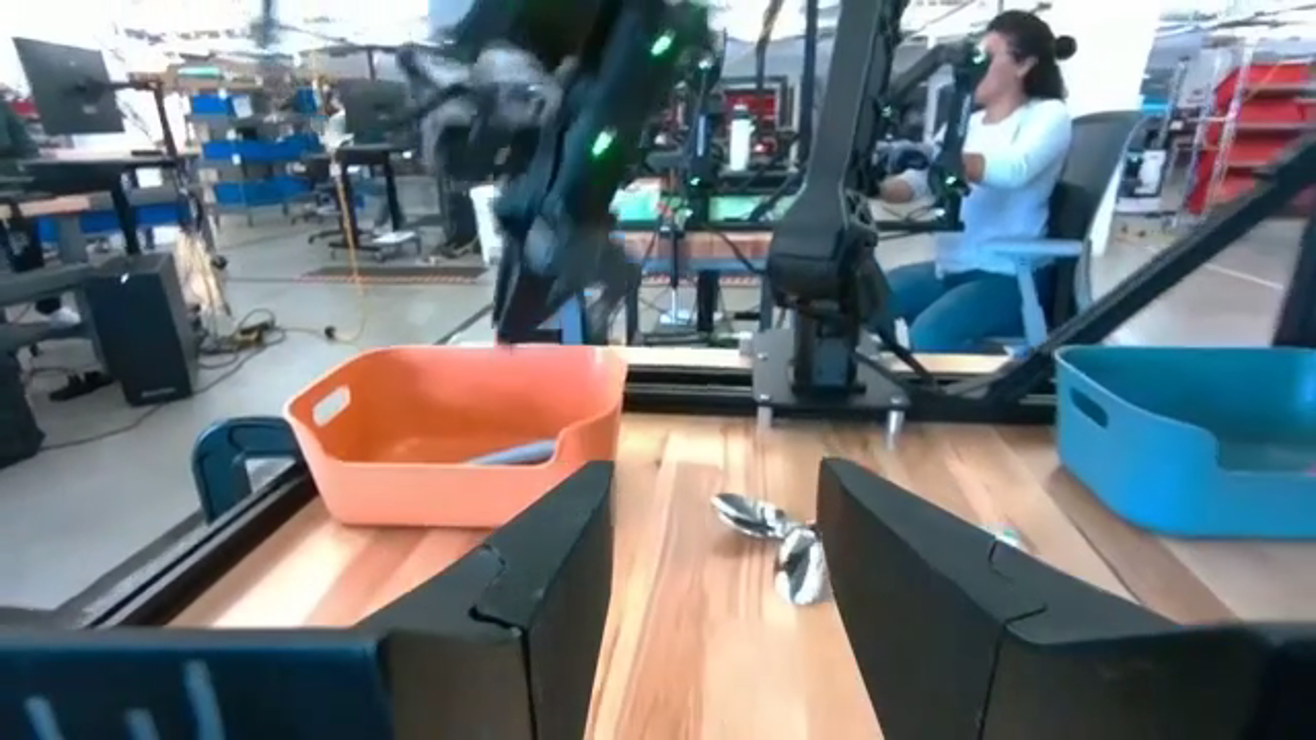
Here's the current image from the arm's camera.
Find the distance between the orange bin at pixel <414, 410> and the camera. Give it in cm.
51.6 cm
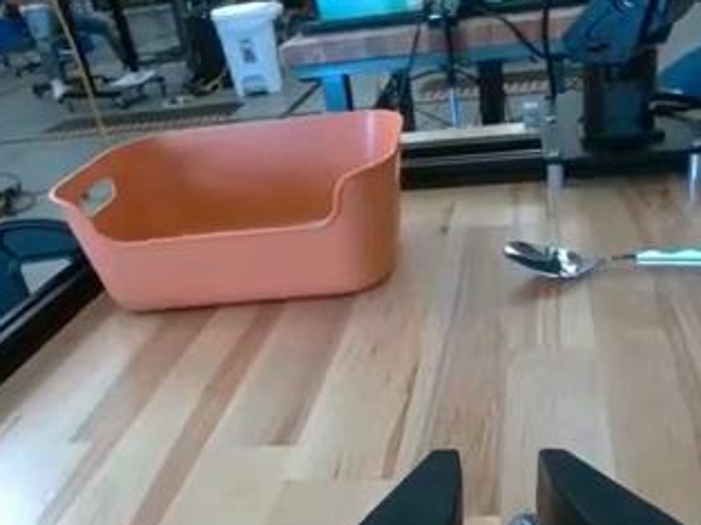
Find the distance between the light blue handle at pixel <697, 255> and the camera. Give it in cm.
41.5 cm
